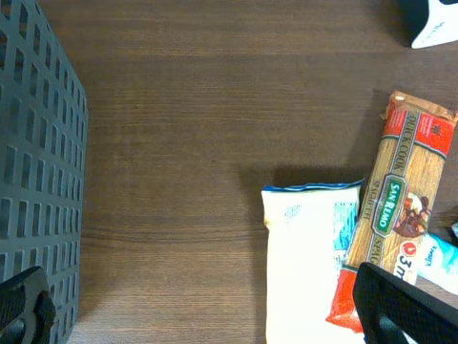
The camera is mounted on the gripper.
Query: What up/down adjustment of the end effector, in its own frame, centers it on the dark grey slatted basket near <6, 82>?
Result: 3.8 cm up
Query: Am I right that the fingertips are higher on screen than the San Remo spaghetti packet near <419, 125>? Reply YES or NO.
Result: NO
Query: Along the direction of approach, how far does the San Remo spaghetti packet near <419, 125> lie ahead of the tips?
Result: roughly 31.6 cm
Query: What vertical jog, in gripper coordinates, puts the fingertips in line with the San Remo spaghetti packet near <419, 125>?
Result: 4.9 cm down
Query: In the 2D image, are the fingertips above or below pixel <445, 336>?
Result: above
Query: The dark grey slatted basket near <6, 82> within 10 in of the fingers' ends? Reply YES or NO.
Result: YES
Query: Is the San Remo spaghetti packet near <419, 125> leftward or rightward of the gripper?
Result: right
